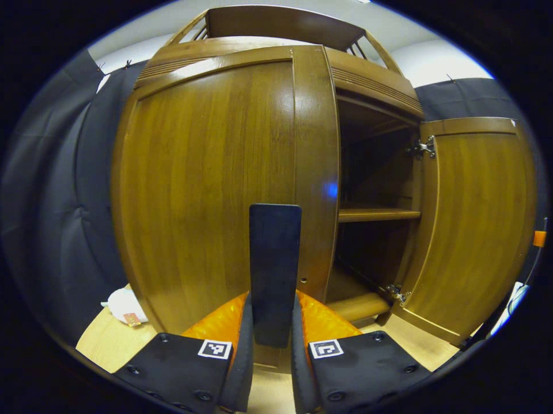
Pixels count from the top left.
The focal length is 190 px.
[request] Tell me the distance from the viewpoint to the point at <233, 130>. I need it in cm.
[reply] 16.1 centimeters
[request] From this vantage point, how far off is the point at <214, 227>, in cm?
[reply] 17.5 centimeters
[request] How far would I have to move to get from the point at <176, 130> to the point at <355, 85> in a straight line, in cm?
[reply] 28.6 centimeters
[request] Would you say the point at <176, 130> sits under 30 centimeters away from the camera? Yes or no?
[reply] Yes
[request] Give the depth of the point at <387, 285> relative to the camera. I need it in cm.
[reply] 37.5 centimeters
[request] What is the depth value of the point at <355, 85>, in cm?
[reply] 22.4 centimeters
